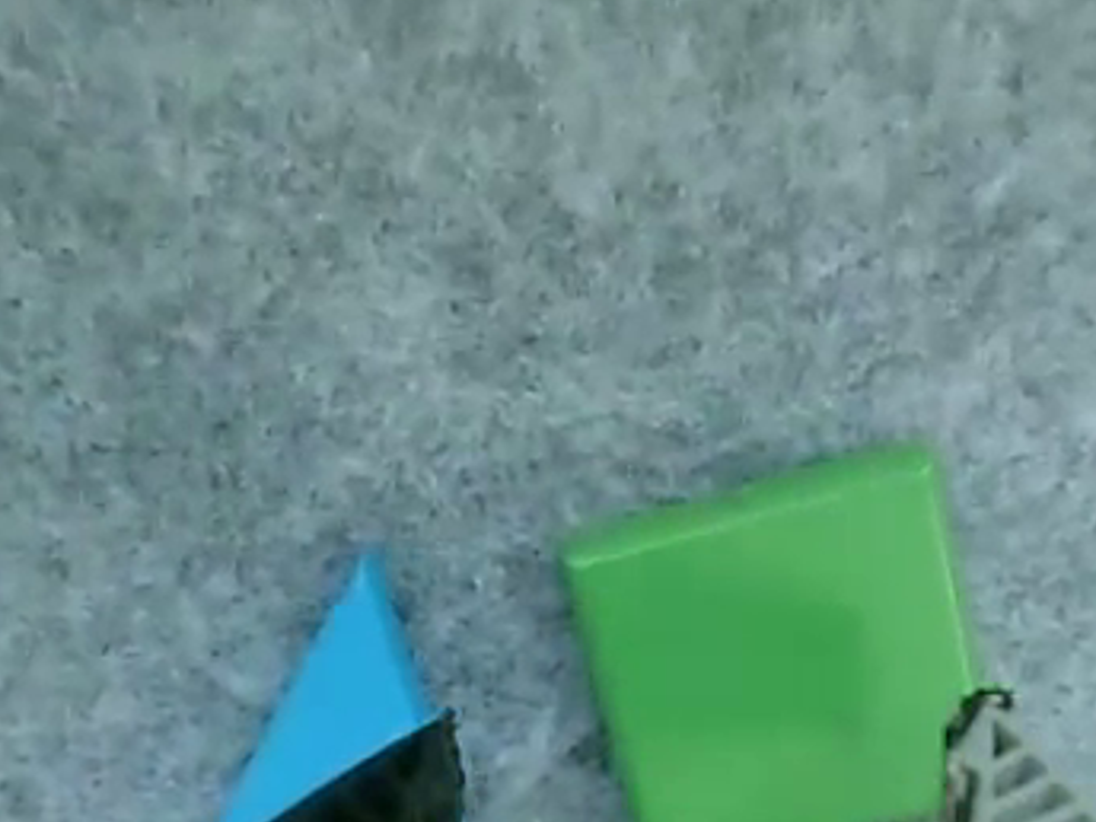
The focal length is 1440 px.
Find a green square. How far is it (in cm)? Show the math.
Position in the image: (766, 657)
Opposite edges: (601, 711), (965, 616)
Size in the image = sqrt((965 - 601)^2 + (711 - 616)^2) = 376 px
Actual size ≈ 3.5 cm
Distance = focal length * actual size / size in the image = 1440 * 3.5 / 376 = 13.4 cm
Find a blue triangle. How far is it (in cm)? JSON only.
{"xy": [342, 718], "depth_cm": 13.7}
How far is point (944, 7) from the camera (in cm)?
13.4
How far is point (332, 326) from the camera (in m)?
0.138
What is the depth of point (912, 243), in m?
0.137
